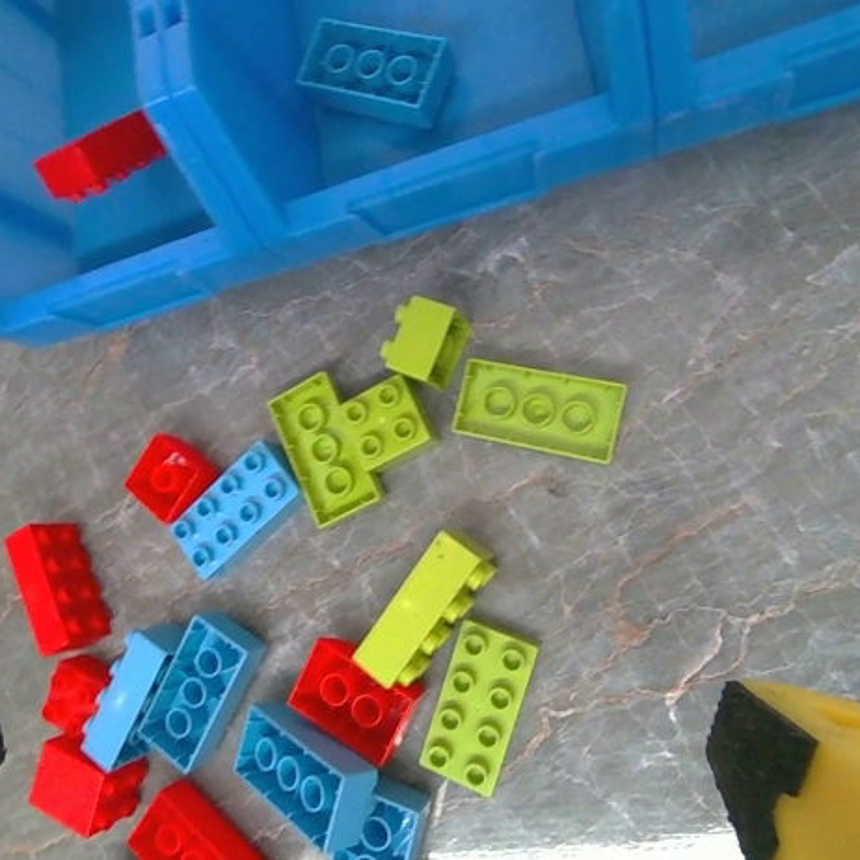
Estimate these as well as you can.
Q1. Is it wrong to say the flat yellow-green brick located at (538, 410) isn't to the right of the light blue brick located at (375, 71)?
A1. Yes

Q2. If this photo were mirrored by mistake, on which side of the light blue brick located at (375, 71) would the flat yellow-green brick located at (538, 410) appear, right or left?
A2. Left

